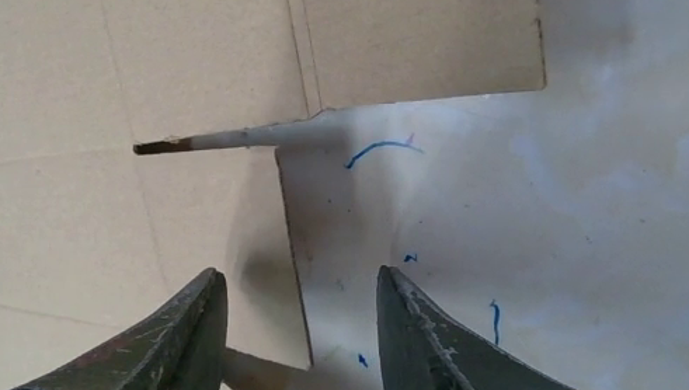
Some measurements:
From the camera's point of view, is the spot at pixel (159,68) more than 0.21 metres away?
no

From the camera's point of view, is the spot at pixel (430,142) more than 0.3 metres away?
no

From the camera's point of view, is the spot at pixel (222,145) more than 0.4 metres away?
no

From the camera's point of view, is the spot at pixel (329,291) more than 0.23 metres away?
no

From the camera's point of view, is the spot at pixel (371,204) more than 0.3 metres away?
no

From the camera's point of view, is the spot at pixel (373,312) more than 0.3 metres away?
no

